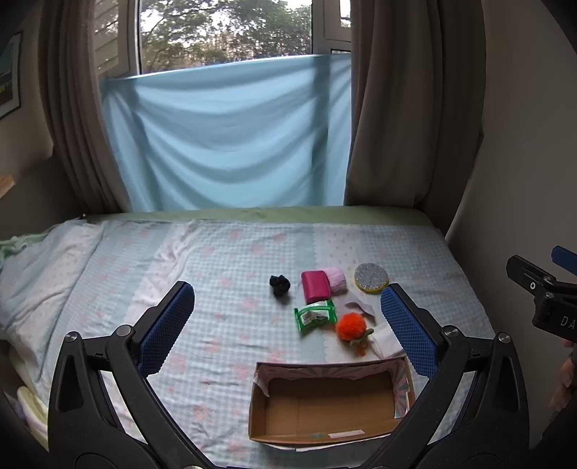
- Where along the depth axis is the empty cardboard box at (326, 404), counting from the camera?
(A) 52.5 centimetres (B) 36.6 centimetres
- (B)
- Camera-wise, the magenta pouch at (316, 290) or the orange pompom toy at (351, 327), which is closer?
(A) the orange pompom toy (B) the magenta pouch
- (A)
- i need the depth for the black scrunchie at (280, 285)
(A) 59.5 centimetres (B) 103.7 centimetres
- (A)
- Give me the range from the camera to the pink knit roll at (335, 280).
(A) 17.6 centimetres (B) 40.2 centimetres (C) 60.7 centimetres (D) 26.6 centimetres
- (C)
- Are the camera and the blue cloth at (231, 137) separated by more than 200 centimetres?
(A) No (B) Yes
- (A)
